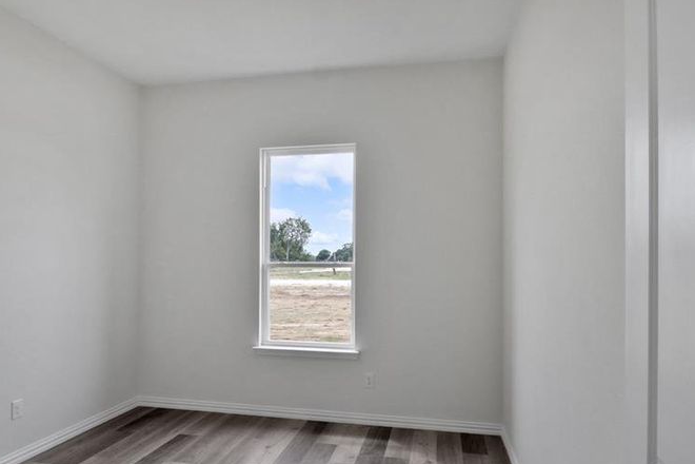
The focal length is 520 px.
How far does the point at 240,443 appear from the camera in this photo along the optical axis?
11.4ft

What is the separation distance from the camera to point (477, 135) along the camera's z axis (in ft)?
13.0

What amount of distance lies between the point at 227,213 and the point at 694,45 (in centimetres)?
381

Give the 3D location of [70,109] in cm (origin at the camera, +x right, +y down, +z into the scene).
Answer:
(-196, -86, 357)

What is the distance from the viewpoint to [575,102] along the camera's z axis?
73.6 inches

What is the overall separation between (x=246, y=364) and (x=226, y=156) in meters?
1.72

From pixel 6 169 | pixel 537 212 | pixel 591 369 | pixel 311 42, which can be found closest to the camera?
pixel 591 369

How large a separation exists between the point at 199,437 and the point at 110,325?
1.18m

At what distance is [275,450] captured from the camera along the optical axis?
11.0ft

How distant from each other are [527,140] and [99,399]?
11.5ft

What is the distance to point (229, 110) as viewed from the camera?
4298 mm

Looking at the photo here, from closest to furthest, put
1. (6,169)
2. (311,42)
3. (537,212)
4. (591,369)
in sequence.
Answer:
(591,369) < (537,212) < (6,169) < (311,42)

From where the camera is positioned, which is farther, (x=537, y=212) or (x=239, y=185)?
(x=239, y=185)

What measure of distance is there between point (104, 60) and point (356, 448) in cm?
336

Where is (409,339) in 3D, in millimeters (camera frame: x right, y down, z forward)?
(462, 817, 3960)

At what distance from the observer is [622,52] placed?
4.52 ft

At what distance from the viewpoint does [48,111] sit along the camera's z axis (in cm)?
337

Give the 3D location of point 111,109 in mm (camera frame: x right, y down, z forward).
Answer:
(-1877, -971, 4039)

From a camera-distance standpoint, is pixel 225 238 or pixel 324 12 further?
pixel 225 238

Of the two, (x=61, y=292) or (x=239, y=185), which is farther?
(x=239, y=185)

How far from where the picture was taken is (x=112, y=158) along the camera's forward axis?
404 centimetres

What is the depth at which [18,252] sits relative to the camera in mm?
3075

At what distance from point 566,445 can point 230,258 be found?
2.96 meters
